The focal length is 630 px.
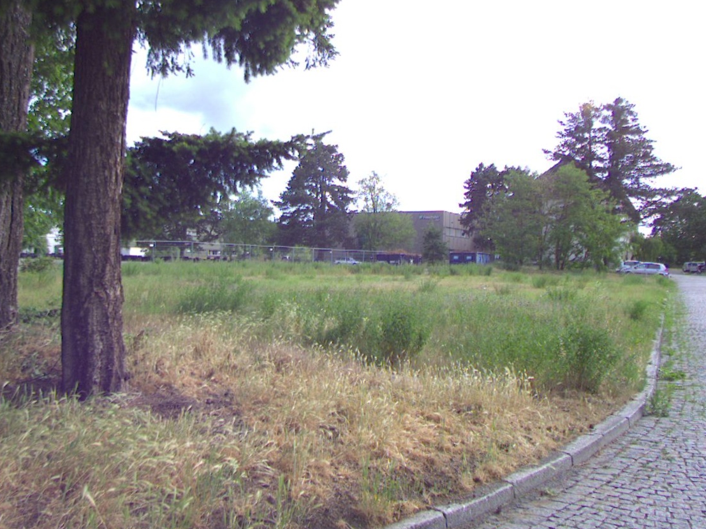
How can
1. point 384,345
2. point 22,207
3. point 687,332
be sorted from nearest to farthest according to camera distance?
point 22,207
point 384,345
point 687,332

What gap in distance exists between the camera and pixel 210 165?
221 inches

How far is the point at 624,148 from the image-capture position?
77.6 meters

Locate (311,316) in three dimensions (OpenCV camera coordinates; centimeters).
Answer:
(-63, 73, 931)

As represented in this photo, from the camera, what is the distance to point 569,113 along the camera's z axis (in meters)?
83.3

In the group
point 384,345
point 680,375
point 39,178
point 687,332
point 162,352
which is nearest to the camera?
point 39,178

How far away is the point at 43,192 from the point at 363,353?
476 centimetres

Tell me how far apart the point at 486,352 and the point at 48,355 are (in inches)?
225

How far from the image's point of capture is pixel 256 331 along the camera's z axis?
30.0ft

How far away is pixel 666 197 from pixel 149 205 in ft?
275

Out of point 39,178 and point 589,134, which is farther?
point 589,134

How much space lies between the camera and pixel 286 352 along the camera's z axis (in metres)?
6.84

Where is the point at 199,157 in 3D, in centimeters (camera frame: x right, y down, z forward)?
(-129, -87, 518)

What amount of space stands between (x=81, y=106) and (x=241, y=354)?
154 inches

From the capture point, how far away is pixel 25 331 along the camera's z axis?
5.92 metres

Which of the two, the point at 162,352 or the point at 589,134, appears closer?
the point at 162,352

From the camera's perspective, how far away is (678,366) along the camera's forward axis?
10578 mm

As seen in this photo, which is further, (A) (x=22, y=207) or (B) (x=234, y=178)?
(A) (x=22, y=207)

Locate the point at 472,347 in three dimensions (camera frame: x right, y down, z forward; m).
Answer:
(1.60, 1.09, 9.04)

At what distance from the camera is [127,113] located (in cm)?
448

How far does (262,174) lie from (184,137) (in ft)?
2.45

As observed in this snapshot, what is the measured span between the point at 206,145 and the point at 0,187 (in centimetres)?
250

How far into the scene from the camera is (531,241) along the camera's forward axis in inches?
2460
